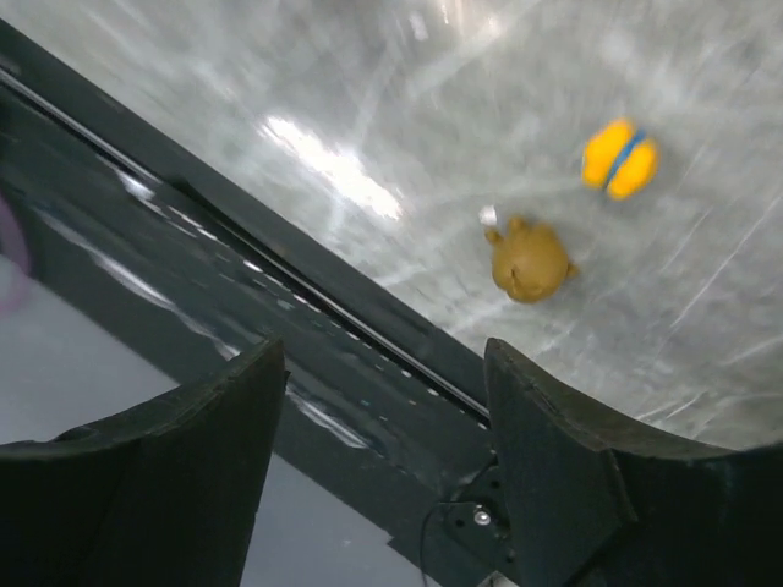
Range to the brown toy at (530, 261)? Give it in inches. Roughly 8.8 inches from the viewpoint.
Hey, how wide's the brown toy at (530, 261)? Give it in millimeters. 37 millimeters or so.
